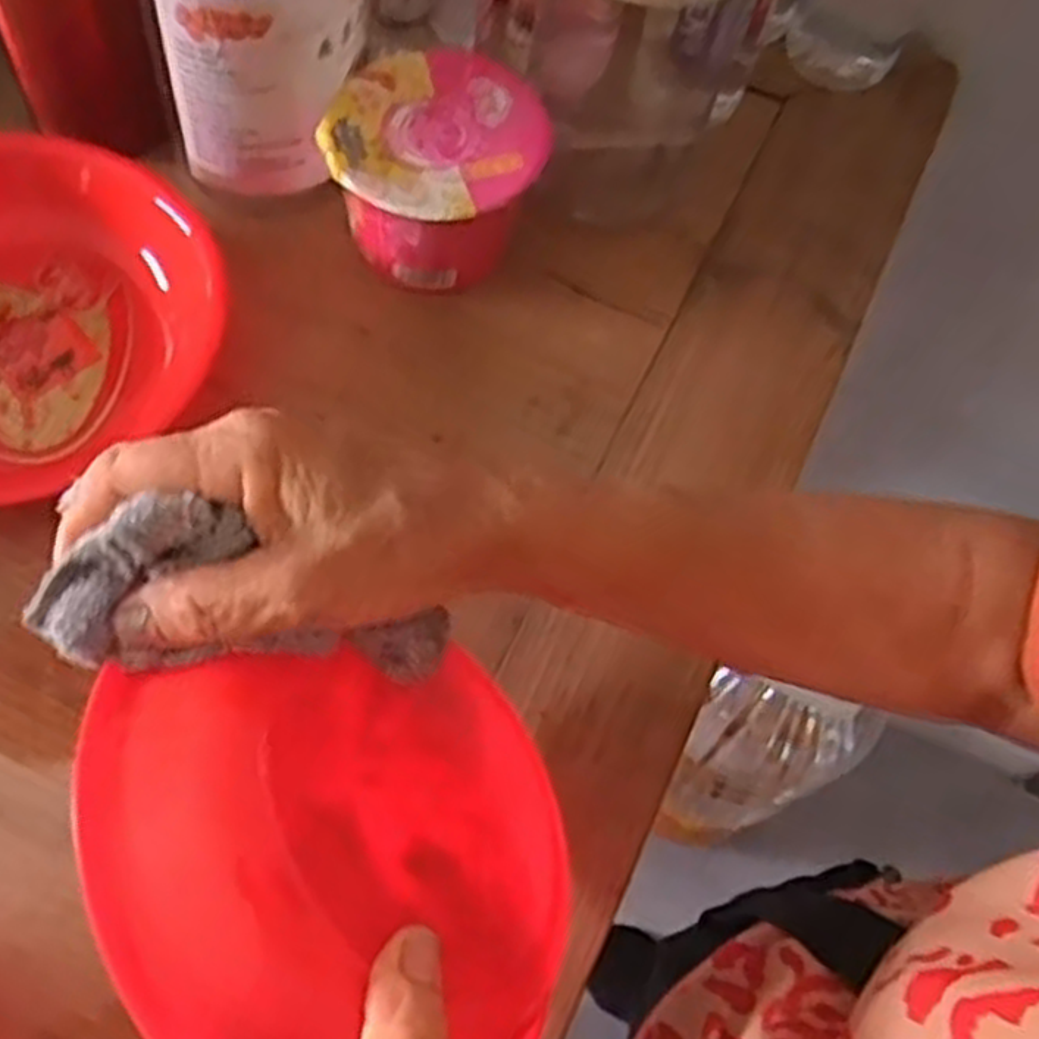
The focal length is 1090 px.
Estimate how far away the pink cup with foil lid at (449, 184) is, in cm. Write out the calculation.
Edges: (434, 47), (434, 293)
Physical span: about 11.5 cm
Span in pixels = 293 - 47 = 246 px
Depth = focal length * physical span / span in pixels = 1090 * 11.5 / 246 = 51.0 cm
